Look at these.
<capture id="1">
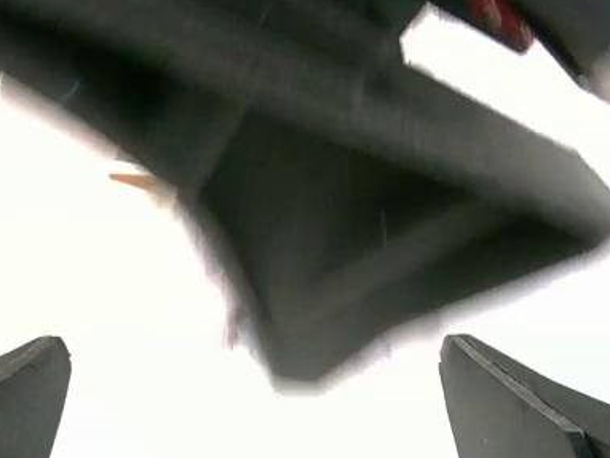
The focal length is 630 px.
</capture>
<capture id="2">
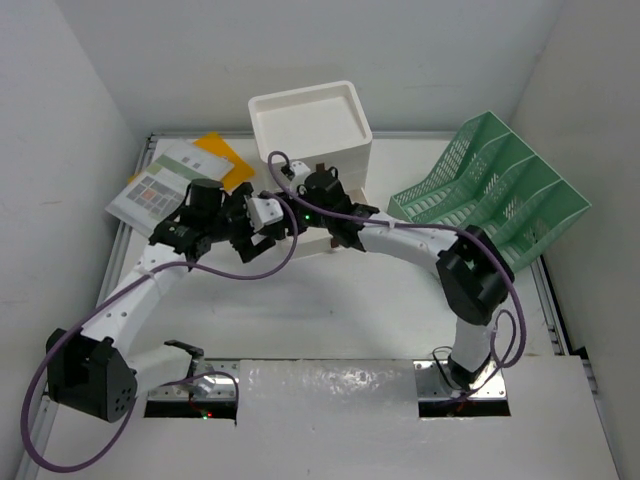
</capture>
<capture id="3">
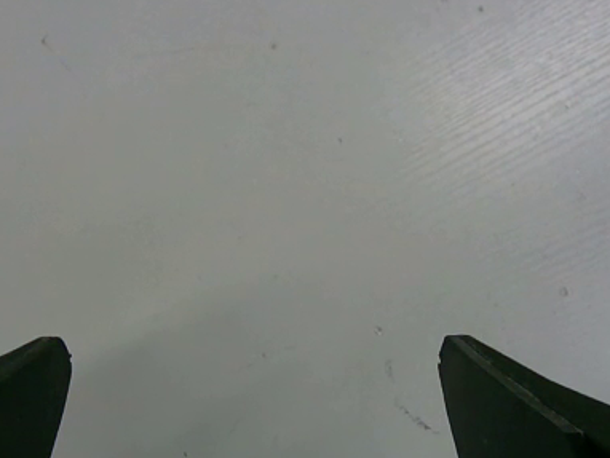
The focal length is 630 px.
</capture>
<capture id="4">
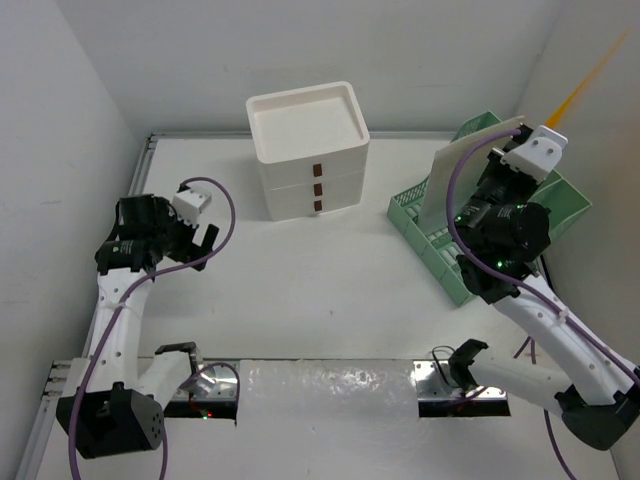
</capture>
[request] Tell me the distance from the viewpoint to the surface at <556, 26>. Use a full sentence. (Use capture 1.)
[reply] From the lens, the surface at <556, 26> is about 0.079 metres away.
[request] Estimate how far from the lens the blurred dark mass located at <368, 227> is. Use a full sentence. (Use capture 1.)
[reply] The camera sees the blurred dark mass located at <368, 227> at a depth of 0.097 metres.
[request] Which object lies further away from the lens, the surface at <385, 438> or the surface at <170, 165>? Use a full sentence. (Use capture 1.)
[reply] Between the surface at <385, 438> and the surface at <170, 165>, the one lying at greater depth is the surface at <385, 438>.
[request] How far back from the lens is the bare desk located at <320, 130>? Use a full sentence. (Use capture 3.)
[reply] The depth of the bare desk located at <320, 130> is 0.318 metres.
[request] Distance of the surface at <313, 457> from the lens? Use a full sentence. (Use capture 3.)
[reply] The camera depth at the surface at <313, 457> is 0.323 metres.
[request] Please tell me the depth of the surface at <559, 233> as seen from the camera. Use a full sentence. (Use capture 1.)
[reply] Looking through the camera, the surface at <559, 233> is about 0.090 metres away.
